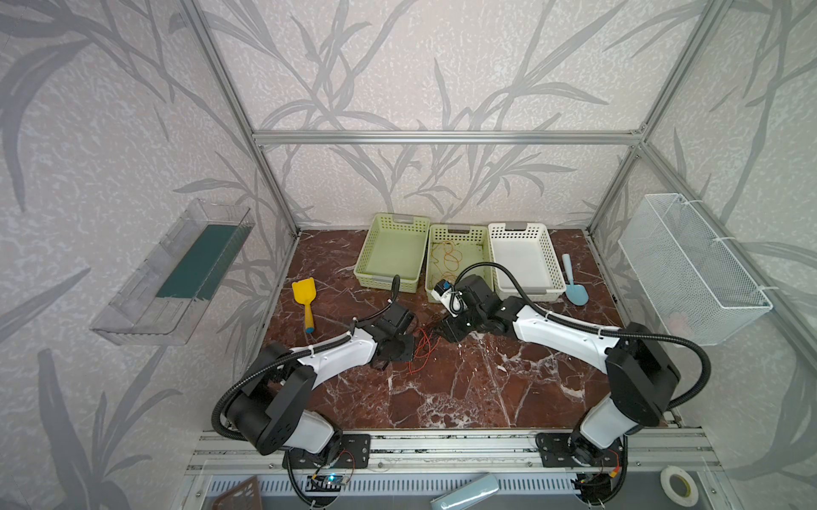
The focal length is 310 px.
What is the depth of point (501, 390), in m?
0.849
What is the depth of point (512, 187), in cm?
114.7
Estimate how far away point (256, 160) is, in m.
0.996
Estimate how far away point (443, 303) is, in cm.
77.8
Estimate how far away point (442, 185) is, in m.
1.130
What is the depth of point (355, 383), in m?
0.859
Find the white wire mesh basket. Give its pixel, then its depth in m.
(703, 290), 0.634 m
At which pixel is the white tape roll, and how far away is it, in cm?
(669, 471), 72.2 cm
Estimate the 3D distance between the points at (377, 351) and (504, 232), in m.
0.707
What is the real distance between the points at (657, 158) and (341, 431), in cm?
110.4
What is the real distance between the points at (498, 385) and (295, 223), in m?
0.949
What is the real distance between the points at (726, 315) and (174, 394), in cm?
117.0
